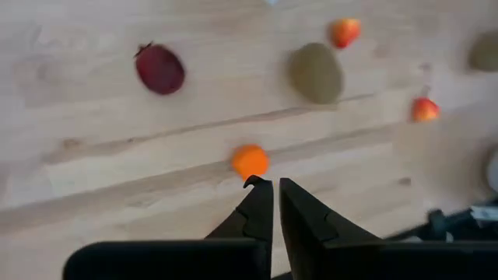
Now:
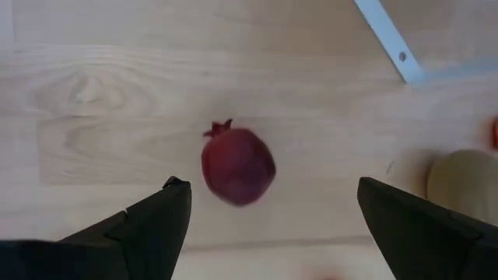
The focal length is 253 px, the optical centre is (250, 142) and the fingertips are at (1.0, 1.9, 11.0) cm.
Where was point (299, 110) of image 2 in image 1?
[199, 31]
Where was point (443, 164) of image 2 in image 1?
[297, 52]
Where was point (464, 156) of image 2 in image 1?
[310, 47]
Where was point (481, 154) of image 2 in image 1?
[319, 45]
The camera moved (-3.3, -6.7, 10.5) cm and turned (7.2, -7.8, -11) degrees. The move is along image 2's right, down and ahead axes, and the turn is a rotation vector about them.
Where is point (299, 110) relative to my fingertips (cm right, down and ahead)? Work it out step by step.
In image 1: (199, 31)
Lens distortion: small
With the camera's turn undone = (199, 31) rotated by (-7.2, 7.8, 11) degrees = (253, 64)
Shift in x = 253 − 299 = -46 px
Pixels from centre = 253 − 250 = 3 px
Depth = (focal length × move right − pixels from centre × move ahead) ÷ shift = (253 × (-3.3) − 3 × 10.5) ÷ (-46) = (-834.9 − 31.5) ÷ (-46) = -866.4 ÷ (-46) = 18.8 cm
Right of the camera = (x − centre x) × depth ÷ focal length = (299 − 250) × 18.8 ÷ 253 = 3.6 cm
Down from the camera = (y − centre y) × depth ÷ focal length = (110 − 142) × 18.8 ÷ 253 = -2.4 cm
From the fingertips = (right, down, depth) − fingertips = (3.6, -2.4, 18.8) − (1.0, 1.9, 11.0) = (2.6, -4.3, 7.8) cm
Would closing now pinch that exact spot? no
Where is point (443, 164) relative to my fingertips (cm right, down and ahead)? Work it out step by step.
In image 1: (297, 52)
Lens distortion: small
With the camera's turn undone = (297, 52) rotated by (-7.2, 7.8, 11) degrees = (345, 97)
Shift in x = 345 − 443 = -98 px
Pixels from centre = 345 − 250 = 95 px
Depth = (focal length × move right − pixels from centre × move ahead) ÷ shift = (253 × (-3.3) − 95 × 10.5) ÷ (-98) = (-834.9 − 997.5) ÷ (-98) = -1832.4 ÷ (-98) = 18.7 cm
Right of the camera ≈ 14.4 cm
Down from the camera ≈ 1.7 cm
From the fingertips = (right, down, depth) − fingertips = (14.4, 1.7, 18.7) − (1.0, 1.9, 11.0) = (13.4, -0.2, 7.7) cm
Would closing now pinch that exact spot? no
